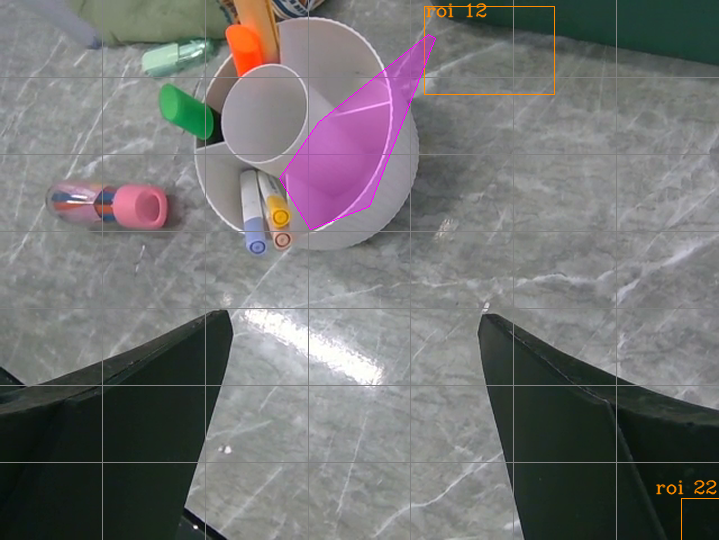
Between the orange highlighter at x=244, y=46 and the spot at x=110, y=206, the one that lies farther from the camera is the spot at x=110, y=206.
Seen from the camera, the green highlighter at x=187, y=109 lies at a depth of 27.6 centimetres.
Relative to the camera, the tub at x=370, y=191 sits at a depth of 26.8 centimetres.
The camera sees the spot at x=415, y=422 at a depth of 34.0 centimetres.
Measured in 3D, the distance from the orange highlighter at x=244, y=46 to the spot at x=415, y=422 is 28.7 centimetres.
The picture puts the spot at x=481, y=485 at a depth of 31.9 centimetres.
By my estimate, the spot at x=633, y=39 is 28.8 centimetres from the camera.
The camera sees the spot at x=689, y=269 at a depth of 28.3 centimetres.
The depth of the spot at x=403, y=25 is 36.6 centimetres.
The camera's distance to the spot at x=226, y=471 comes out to 39.7 centimetres.
